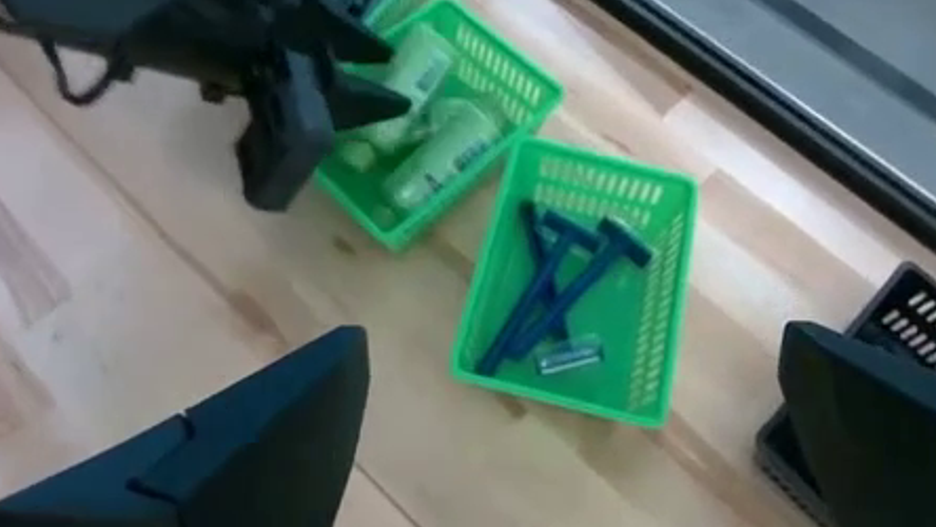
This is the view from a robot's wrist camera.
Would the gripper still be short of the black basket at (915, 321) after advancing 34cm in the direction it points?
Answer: No.
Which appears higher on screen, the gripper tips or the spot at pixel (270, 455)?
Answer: The gripper tips.
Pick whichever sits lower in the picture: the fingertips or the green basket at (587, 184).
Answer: The fingertips.
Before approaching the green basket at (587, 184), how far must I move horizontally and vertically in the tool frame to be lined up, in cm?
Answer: Right: 2.7cm and down: 5.9cm.
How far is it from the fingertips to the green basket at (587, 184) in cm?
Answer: 32.0cm.
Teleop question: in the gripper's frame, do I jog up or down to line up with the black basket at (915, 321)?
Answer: Down.
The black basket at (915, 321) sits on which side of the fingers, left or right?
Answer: Right.
